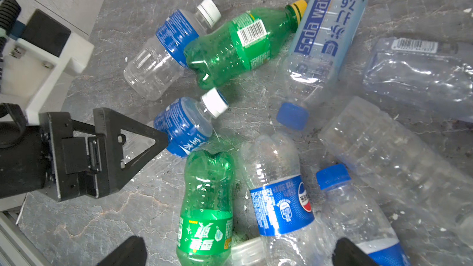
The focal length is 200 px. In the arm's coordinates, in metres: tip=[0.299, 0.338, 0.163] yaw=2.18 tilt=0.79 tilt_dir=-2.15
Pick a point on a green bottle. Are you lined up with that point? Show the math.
Green bottle: pixel (228, 52)
Going straight down, the gripper lands at: (273, 218)
Error right in the image ≈ -0.042 m
Error up in the image ≈ 0.167 m
Image right, in the arm's axes = (cos(yaw), sin(yaw)) = (cos(2.18), sin(2.18)) = (-0.572, 0.820)
Image up, in the arm's axes = (-sin(yaw), cos(yaw)) = (-0.820, -0.572)
Move = error right × image right + error up × image up = -0.042 × (-0.572, 0.820) + 0.167 × (-0.820, -0.572) = (-0.113, -0.130) m
Goal = tip + move = (0.299, 0.338) + (-0.113, -0.130) = (0.186, 0.208) m
Length of the move = √((-0.113)² + (-0.130)²) = 0.172 m
Lined up (within 0.02 m)? 0.172 ≥ 0.02, so no
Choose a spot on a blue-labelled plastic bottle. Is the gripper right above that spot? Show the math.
Blue-labelled plastic bottle: pixel (308, 70)
Going straight down, the gripper lands at: (273, 218)
Error right in the image ≈ 0.042 m
Error up in the image ≈ 0.130 m
Image right, in the arm's axes = (cos(yaw), sin(yaw)) = (cos(2.18), sin(2.18)) = (-0.572, 0.820)
Image up, in the arm's axes = (-sin(yaw), cos(yaw)) = (-0.820, -0.572)
Move = error right × image right + error up × image up = 0.042 × (-0.572, 0.820) + 0.130 × (-0.820, -0.572) = (-0.131, -0.040) m
Goal = tip + move = (0.299, 0.338) + (-0.131, -0.040) = (0.168, 0.298) m
Length of the move = √((-0.131)² + (-0.040)²) = 0.137 m
Lined up (within 0.02 m)? 0.137 ≥ 0.02, so no
